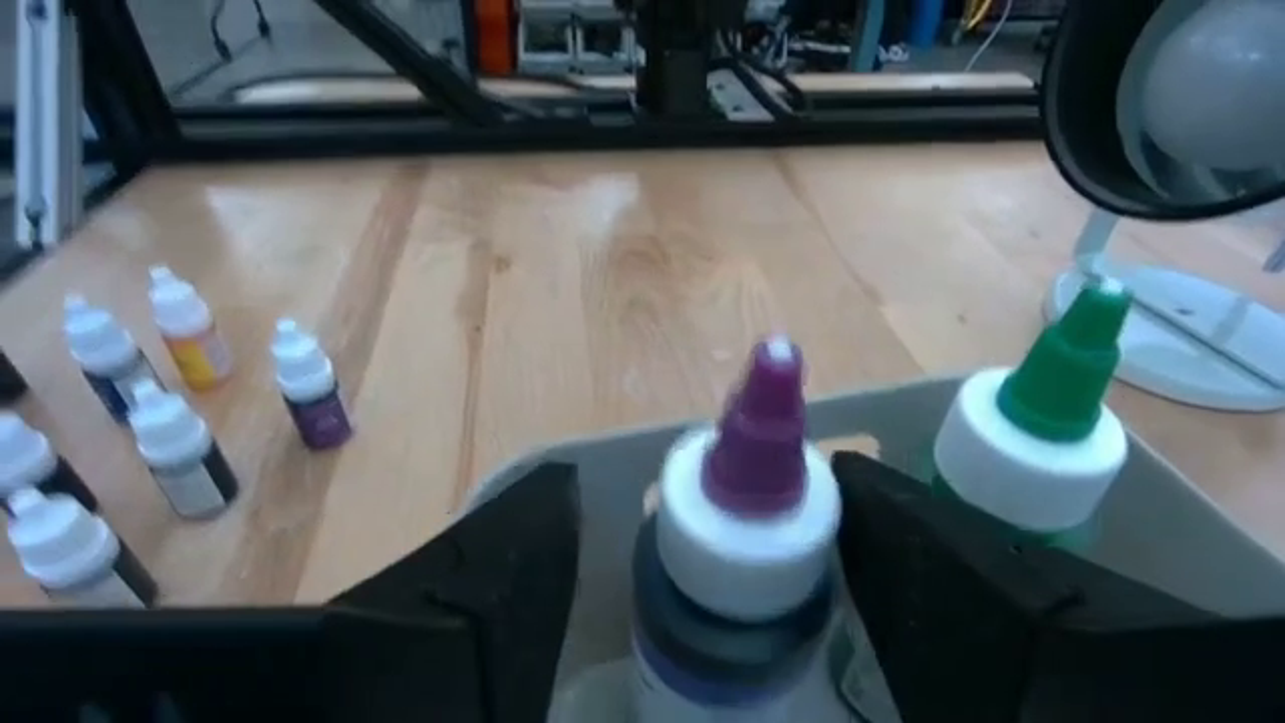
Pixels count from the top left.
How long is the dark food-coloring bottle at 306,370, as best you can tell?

0.048 m.

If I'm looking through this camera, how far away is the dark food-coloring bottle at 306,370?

0.217 m.

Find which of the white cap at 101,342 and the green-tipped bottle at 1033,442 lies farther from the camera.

The white cap.

